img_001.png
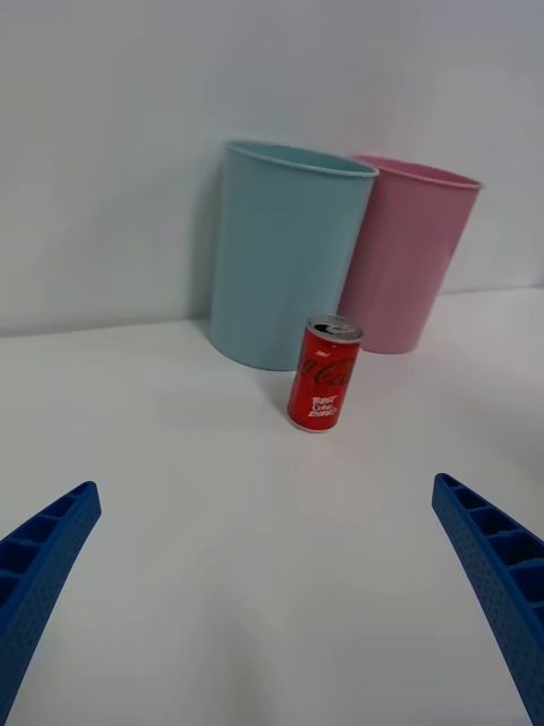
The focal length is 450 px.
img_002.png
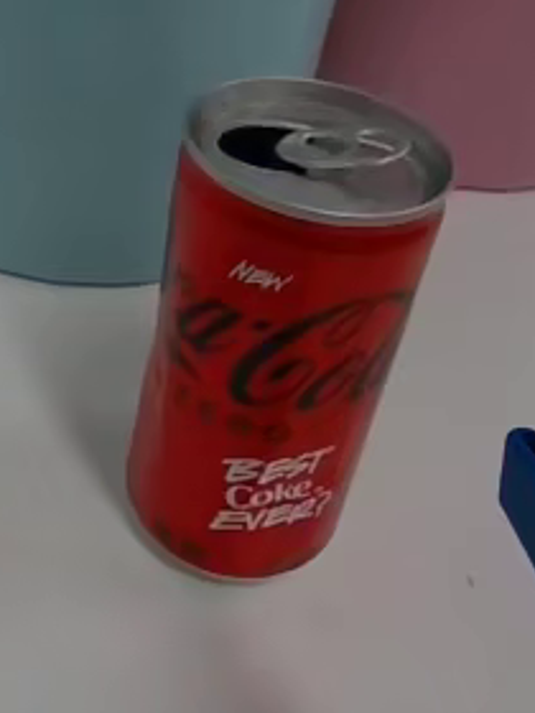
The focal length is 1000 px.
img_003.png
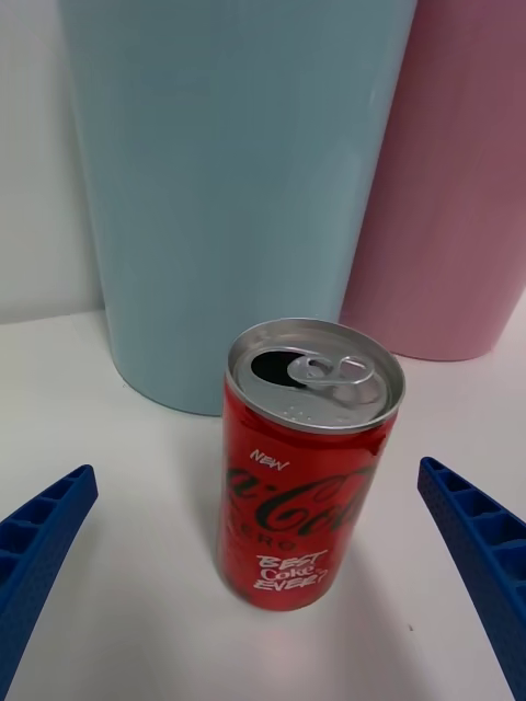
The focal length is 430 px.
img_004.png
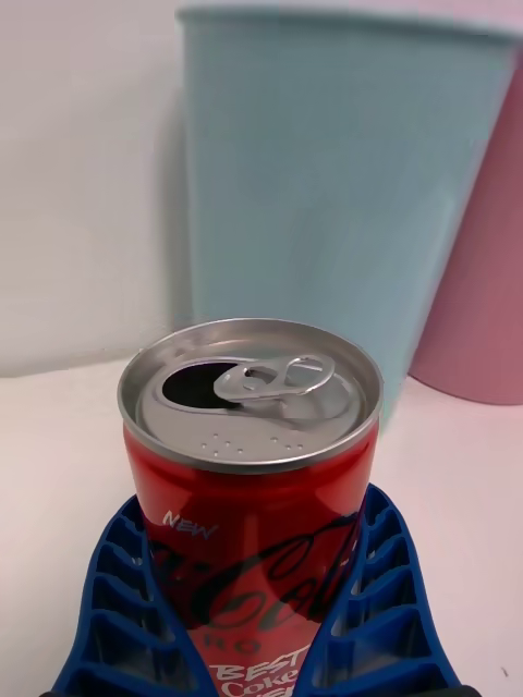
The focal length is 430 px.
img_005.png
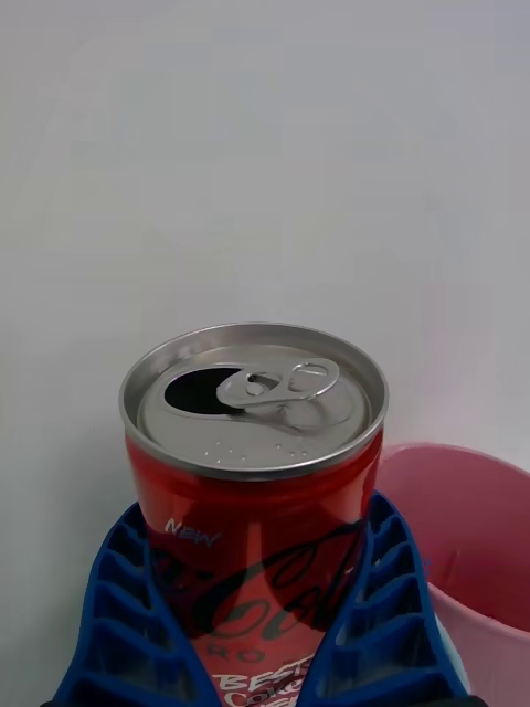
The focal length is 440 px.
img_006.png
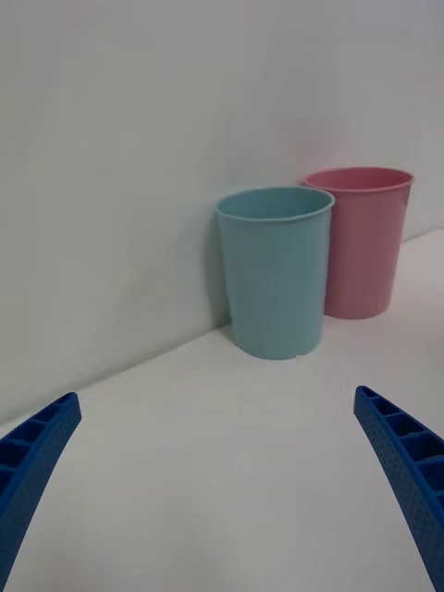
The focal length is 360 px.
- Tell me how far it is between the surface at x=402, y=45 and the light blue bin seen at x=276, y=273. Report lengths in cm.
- 50.3cm
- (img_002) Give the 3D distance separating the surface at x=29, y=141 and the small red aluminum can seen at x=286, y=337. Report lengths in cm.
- 12.4cm
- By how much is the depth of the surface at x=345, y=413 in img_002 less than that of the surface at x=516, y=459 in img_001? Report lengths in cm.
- 22.3cm
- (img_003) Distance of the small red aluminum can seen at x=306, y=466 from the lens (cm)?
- 11.3cm
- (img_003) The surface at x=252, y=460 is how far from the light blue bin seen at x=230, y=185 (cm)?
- 11.5cm
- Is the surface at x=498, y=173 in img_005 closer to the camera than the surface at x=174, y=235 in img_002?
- Nope
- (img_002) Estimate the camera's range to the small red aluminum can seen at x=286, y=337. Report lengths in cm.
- 18.9cm
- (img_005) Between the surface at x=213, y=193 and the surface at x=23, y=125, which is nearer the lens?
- The surface at x=23, y=125
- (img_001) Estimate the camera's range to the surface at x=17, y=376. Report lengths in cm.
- 43.6cm
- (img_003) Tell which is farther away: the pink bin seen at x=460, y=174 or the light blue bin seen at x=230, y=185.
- The pink bin
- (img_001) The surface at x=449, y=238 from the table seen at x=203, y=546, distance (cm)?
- 44.3cm
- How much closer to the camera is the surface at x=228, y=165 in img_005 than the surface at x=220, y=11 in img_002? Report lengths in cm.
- 8.8cm
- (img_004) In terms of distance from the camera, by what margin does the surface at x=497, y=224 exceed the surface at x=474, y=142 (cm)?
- 7.5cm
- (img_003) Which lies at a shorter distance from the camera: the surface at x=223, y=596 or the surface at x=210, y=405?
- The surface at x=223, y=596
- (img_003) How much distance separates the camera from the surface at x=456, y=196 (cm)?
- 25.0cm
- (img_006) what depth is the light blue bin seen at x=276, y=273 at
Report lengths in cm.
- 47.9cm
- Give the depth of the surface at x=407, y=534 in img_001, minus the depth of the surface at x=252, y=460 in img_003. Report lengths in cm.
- 21.1cm
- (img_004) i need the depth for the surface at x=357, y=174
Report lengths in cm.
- 18.0cm
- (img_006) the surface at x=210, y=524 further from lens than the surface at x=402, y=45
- Nope
